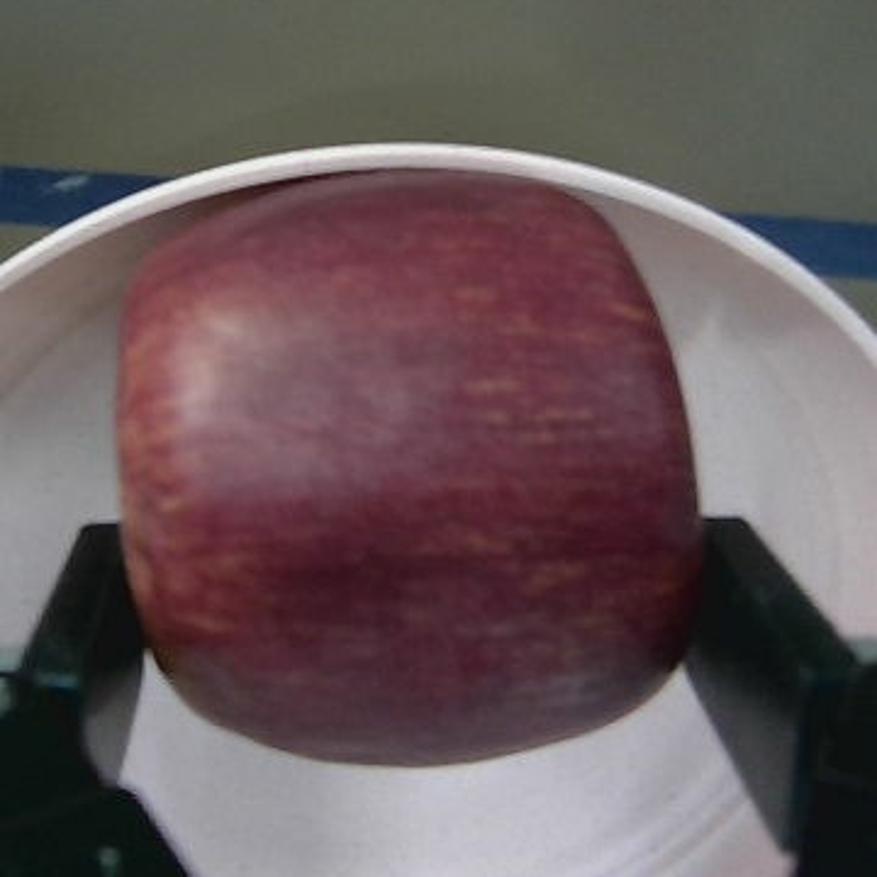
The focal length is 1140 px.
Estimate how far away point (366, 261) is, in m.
0.13
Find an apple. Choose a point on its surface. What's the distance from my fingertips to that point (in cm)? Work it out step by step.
Where the fingertips would meet: pixel (413, 569), depth ≈ 15.9 cm
Apple: pixel (412, 522), depth ≈ 12.6 cm
Forward = object depth - fingertip depth = 12.6 - 15.9 = -3.3 cm
Right of the fingertips ≈ -0.2 cm
Down from the fingertips ≈ -1.3 cm
Straight-line distance = sqrt(forward^2 + right^2 + down^2) = sqrt((-3.3)^2 + (-0.2)^2 + (-1.3)^2) = 3.6 cm
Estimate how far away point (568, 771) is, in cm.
22.8
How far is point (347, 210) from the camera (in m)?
0.14
